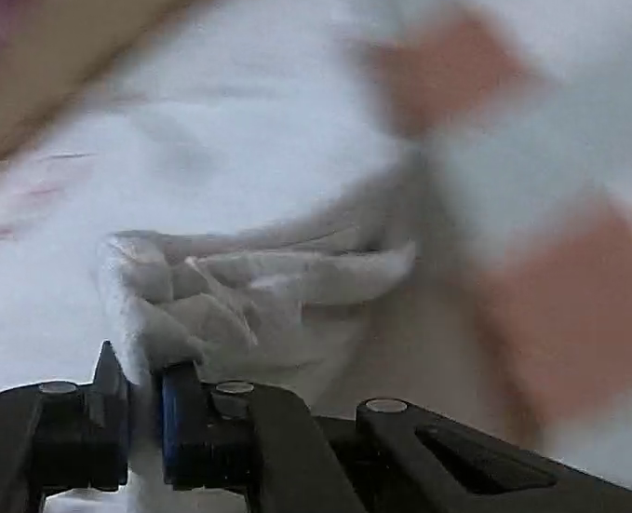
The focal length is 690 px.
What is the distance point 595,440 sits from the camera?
0.579ft

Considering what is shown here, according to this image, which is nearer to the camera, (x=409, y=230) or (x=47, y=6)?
(x=409, y=230)

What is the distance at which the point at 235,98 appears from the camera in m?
0.359

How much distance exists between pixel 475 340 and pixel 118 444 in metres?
0.145

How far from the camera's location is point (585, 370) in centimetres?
18.9

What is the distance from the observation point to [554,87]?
0.814 feet

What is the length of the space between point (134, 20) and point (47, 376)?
0.277 metres

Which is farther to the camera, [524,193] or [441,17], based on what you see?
[441,17]

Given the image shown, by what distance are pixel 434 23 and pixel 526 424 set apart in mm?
191

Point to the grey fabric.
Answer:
[240, 283]

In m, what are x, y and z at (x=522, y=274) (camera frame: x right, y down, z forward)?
(0.068, 0.006, 0.218)

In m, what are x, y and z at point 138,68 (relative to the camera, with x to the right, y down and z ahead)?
(-0.121, -0.131, 0.458)

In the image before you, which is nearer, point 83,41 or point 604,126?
point 604,126

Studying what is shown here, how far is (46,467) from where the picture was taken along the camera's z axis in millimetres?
89

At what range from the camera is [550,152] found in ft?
0.773

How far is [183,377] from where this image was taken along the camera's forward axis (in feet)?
0.384

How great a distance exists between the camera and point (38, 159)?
0.473m

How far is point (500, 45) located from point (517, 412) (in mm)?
155
